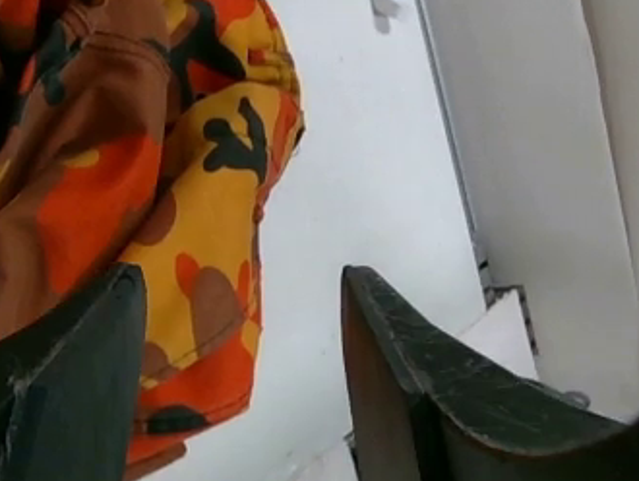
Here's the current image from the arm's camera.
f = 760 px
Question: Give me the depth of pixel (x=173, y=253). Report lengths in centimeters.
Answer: 38cm.

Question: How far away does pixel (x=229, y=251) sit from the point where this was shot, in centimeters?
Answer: 41cm.

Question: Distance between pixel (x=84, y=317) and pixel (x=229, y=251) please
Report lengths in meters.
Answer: 0.30m.

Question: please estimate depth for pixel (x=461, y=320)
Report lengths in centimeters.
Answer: 83cm.

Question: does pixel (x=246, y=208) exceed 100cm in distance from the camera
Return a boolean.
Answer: False

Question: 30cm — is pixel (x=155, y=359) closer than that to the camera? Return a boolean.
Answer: False

